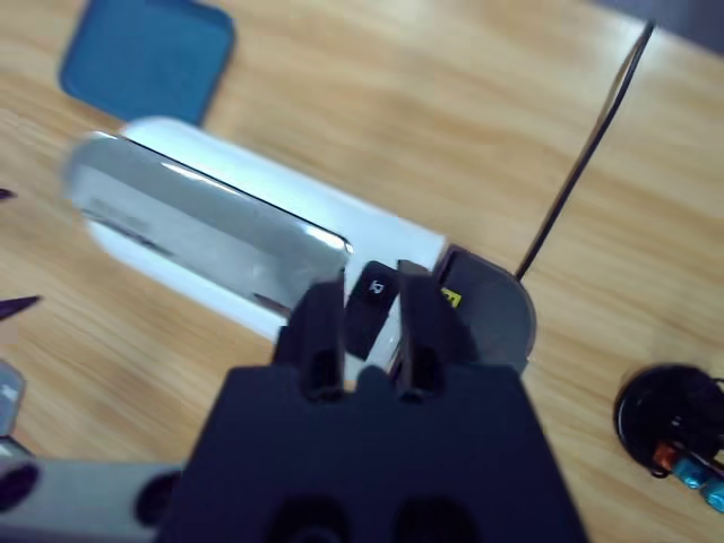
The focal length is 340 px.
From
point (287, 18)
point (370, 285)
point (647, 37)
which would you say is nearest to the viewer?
point (370, 285)

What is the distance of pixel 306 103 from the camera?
15.59 inches

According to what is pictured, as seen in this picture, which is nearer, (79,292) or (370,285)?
(370,285)

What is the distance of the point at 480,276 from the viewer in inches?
8.04

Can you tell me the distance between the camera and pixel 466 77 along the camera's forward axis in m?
0.367

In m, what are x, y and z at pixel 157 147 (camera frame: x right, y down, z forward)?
(-0.119, -0.078, 0.186)

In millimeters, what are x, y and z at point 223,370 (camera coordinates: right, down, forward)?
(-183, 103, 415)

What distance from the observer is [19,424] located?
1.528 feet

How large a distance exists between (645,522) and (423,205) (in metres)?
0.410

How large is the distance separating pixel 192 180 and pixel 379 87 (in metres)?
0.284

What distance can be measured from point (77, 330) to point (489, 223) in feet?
1.789

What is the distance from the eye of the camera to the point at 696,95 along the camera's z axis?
1.077ft

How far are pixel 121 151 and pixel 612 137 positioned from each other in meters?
0.426

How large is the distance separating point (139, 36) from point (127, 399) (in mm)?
473

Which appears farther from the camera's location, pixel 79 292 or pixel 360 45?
pixel 79 292

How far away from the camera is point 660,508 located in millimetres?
338

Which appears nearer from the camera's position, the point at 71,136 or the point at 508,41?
the point at 508,41

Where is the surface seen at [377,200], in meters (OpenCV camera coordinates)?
(0.007, -0.099, 0.384)

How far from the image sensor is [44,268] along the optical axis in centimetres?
45.5

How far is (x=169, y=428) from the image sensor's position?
1.398ft

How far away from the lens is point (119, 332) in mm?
436

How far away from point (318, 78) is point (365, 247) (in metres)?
0.325

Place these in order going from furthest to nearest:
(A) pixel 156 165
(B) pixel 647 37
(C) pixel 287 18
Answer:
(C) pixel 287 18
(B) pixel 647 37
(A) pixel 156 165
